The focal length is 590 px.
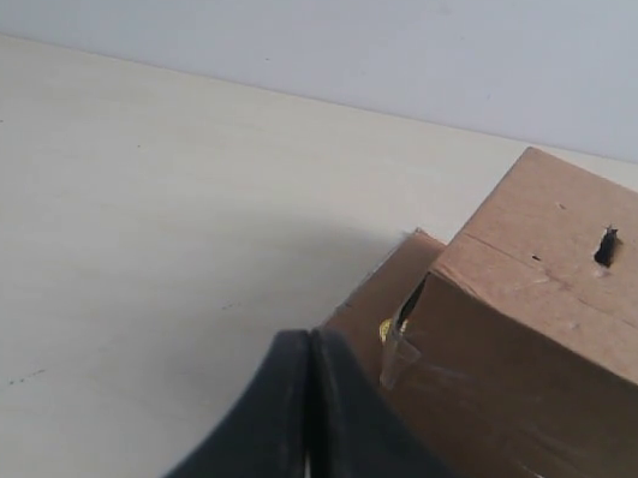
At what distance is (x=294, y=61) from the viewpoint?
2.129ft

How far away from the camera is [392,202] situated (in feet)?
1.716

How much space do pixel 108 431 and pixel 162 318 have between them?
0.259ft

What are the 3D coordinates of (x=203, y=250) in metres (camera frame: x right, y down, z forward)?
(-0.081, 0.008, 0.414)

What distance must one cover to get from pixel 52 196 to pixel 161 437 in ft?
0.712

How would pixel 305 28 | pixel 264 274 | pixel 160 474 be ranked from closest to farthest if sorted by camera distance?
pixel 160 474, pixel 264 274, pixel 305 28

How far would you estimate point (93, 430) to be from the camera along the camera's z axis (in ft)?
0.954

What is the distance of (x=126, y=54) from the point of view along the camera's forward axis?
648 millimetres

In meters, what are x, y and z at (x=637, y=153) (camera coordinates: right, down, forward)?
(0.380, -0.103, 0.716)

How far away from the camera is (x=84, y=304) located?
35.2 centimetres

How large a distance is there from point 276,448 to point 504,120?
675 mm

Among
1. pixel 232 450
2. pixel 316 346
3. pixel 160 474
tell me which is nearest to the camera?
pixel 232 450

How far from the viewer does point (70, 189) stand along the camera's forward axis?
43.7cm

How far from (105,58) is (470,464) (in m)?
0.552

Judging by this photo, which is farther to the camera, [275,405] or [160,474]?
[160,474]

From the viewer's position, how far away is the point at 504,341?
252 mm

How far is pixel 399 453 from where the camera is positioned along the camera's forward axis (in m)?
0.076

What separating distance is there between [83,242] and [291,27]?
0.347 metres

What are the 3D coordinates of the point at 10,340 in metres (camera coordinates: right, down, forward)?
(-0.166, 0.054, 0.321)

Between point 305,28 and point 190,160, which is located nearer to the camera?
point 190,160

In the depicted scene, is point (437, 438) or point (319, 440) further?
point (437, 438)

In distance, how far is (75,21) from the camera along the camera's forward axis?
62.5cm

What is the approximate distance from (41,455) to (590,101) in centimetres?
64.1
